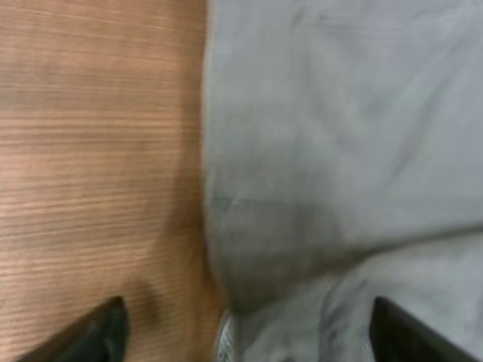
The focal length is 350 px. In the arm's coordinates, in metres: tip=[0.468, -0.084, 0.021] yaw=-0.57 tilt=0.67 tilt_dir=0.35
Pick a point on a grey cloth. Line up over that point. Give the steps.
Grey cloth: pixel (398, 110)
Going straight down, the gripper lands at: (208, 288)
Offset right in the image ≈ 0.090 m
Offset up in the image ≈ 0.077 m
Image right, in the arm's axes = (cos(yaw), sin(yaw)) = (cos(-0.57), sin(-0.57)) = (0.842, -0.540)
Image up, in the arm's axes = (-sin(yaw), cos(yaw)) = (0.540, 0.842)
Move = offset right × image right + offset up × image up = 0.090 × (0.842, -0.540) + 0.077 × (0.540, 0.842) = (0.117, 0.016) m
Goal = tip + move = (0.468, -0.084) + (0.117, 0.016) = (0.585, -0.068) m
Distance to move = √(0.117² + 0.016²) = 0.118 m
Already lined up (within 0.02 m)? 0.118 ≥ 0.02, so no
